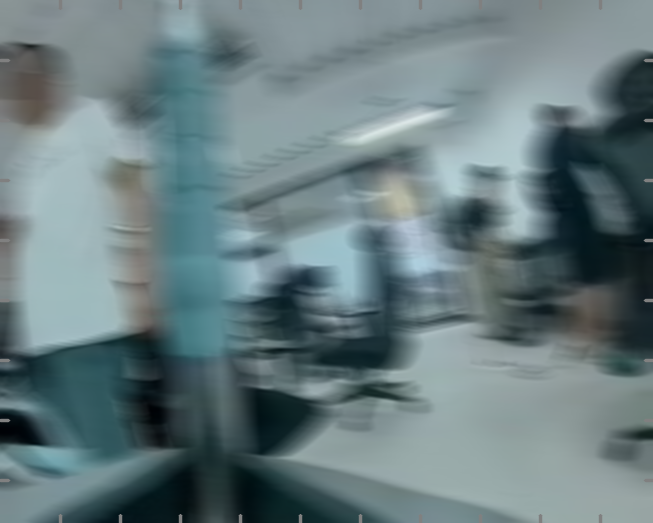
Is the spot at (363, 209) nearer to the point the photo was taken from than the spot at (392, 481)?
no
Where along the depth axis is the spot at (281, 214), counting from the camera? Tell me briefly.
The spot at (281, 214) is at a depth of 4.62 m.
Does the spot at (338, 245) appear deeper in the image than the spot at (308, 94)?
yes
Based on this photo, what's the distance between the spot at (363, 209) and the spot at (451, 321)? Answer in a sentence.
The segment joining the spot at (363, 209) and the spot at (451, 321) has a length of 2.04 m.
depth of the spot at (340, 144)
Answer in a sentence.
Measured from the camera, the spot at (340, 144) is 4.31 m away.
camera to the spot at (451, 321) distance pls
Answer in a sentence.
Along the camera's viewing axis, the spot at (451, 321) is 4.20 m out.
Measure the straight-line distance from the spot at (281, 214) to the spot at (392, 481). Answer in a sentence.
A straight line from the spot at (281, 214) to the spot at (392, 481) would be 4.08 m long.
